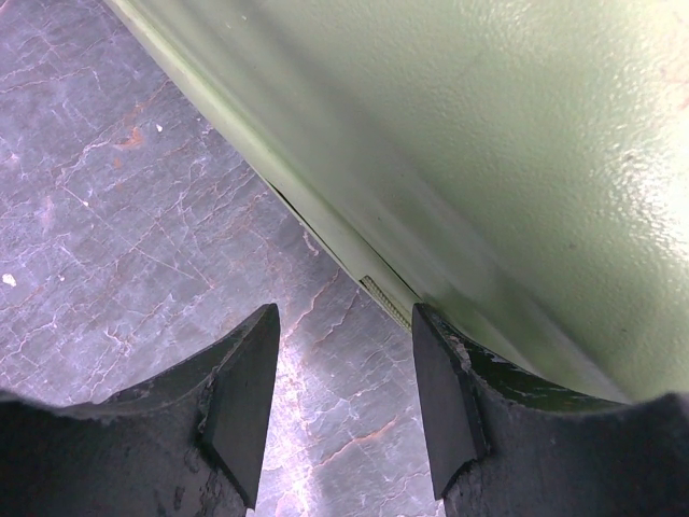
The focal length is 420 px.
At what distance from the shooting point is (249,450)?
101mm

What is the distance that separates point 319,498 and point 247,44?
27.9 cm

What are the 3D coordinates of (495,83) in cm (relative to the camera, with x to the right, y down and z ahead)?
(2.0, -2.4, 5.8)

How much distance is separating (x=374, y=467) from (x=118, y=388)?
17.9cm

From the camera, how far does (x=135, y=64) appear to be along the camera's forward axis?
30.1 centimetres

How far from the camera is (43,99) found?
11.61 inches

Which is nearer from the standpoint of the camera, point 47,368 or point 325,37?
point 325,37

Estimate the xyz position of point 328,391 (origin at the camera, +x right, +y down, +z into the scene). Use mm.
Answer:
(-15, 91, 286)

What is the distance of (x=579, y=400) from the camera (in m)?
0.068

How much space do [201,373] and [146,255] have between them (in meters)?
0.231

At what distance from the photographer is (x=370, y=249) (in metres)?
0.143

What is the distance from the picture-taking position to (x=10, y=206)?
0.940 feet

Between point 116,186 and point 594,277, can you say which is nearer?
point 594,277

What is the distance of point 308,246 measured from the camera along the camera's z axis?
0.967 feet

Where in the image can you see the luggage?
[517, 139]

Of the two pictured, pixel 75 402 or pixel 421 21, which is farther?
pixel 75 402

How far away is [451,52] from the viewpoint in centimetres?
6.0

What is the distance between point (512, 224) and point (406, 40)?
3.3 centimetres
